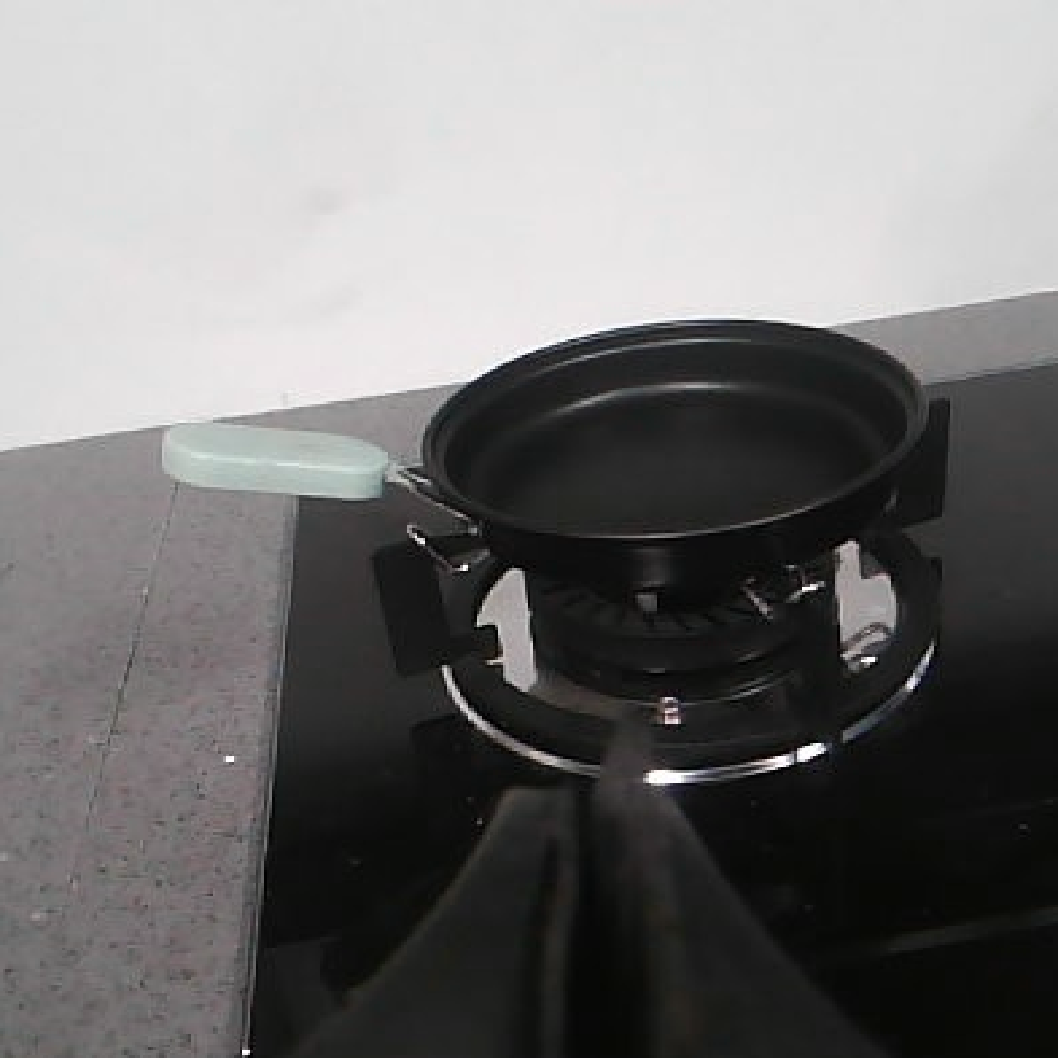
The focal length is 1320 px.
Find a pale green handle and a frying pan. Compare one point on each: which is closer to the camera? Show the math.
Pale green handle: at (219, 456), depth ≈ 37.3 cm
Frying pan: at (663, 456), depth ≈ 47.6 cm
Depths: 37.3 < 47.6
Answer: pale green handle
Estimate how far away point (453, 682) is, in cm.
45.5
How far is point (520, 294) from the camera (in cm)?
69.1
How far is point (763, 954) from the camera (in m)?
0.089
